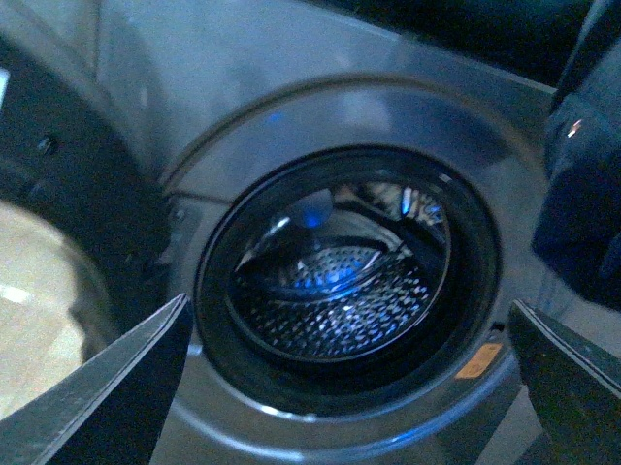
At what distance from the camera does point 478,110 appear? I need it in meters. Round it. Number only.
0.35
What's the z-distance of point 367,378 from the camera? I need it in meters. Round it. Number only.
0.57
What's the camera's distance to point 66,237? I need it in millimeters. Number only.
238
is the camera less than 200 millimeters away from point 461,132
No
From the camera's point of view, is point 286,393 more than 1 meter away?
No
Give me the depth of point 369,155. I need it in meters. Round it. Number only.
0.37
